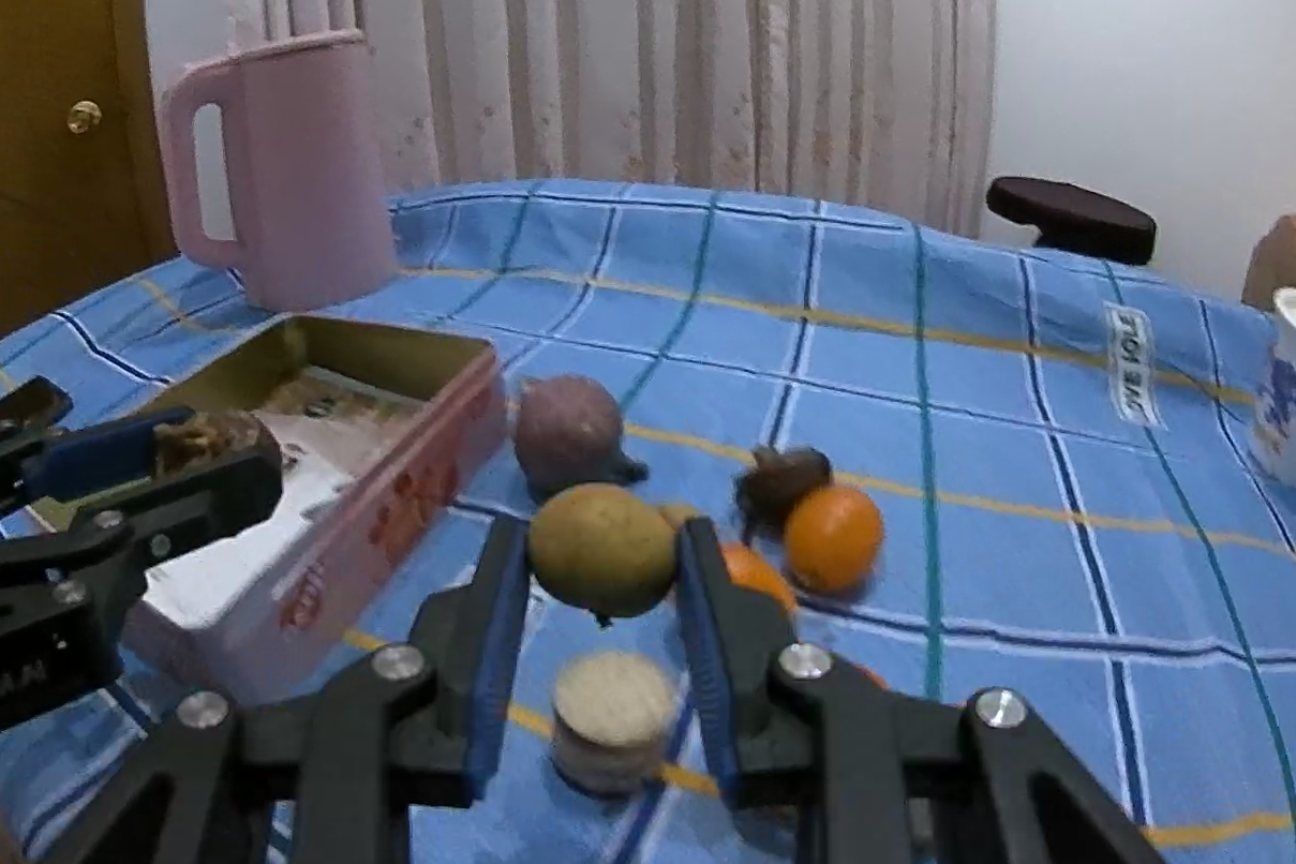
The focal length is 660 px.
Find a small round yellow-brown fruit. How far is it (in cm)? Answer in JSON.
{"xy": [600, 551], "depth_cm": 10.8}
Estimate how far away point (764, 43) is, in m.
1.414
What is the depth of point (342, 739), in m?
0.063
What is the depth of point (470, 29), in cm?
106.5
